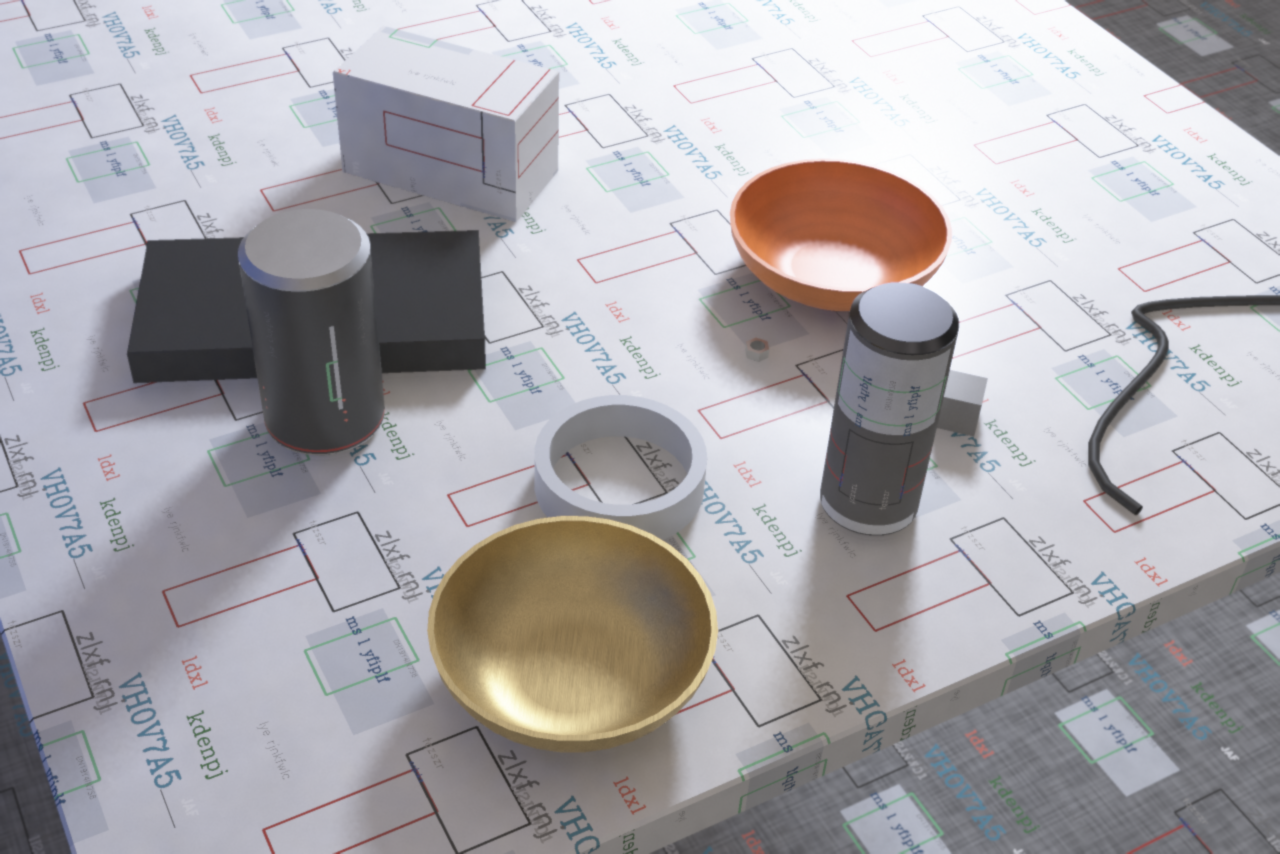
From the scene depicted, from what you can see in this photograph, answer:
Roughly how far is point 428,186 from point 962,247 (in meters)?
0.346

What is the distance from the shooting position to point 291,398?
0.859m

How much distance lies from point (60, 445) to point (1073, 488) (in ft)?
1.810

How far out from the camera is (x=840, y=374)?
817 millimetres

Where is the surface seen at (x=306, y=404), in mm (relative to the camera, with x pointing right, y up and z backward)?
(-175, 12, -860)

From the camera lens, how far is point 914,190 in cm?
103.3

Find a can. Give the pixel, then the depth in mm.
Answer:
[887,406], 797 mm

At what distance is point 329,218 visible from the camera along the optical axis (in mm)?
845

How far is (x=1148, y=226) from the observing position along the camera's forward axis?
42.43 inches

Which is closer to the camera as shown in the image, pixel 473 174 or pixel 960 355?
pixel 960 355

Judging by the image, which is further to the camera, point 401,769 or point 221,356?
point 221,356

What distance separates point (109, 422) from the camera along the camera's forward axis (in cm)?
90.4

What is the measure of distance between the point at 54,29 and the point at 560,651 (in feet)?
2.266

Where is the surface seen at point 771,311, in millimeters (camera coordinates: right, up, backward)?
(80, 70, -998)

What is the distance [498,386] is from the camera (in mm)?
938

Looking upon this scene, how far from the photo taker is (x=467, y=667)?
2.541 ft

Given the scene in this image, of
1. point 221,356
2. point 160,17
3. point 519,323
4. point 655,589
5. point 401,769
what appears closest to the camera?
point 401,769

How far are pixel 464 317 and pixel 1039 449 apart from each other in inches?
13.17
